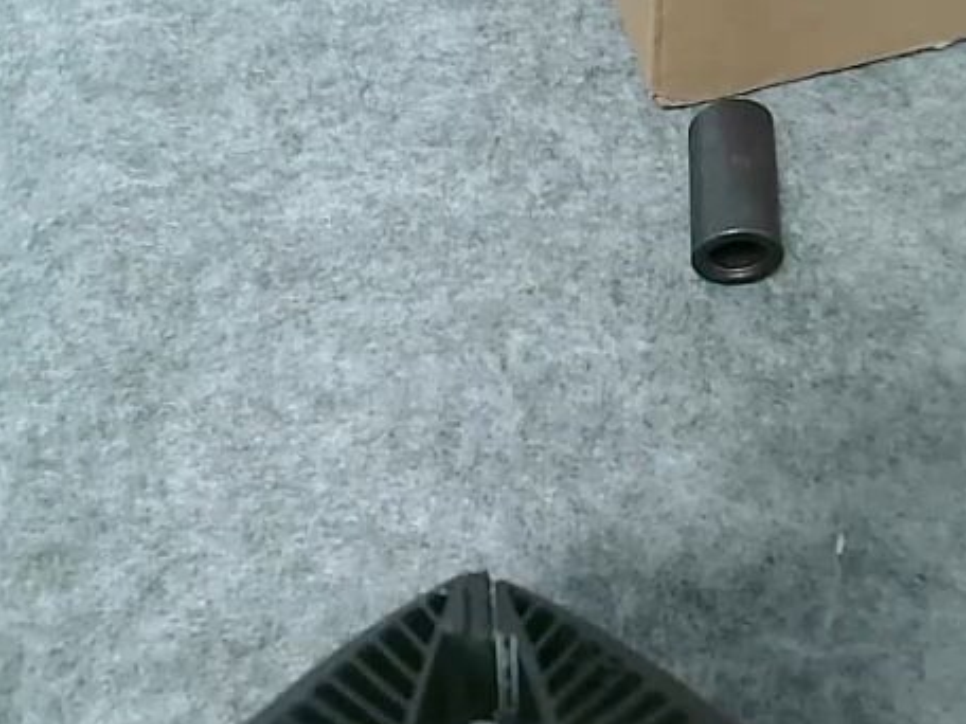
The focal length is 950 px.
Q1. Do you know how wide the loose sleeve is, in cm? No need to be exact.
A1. 2

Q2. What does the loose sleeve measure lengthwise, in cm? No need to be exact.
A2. 4

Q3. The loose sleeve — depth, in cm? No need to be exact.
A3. 19

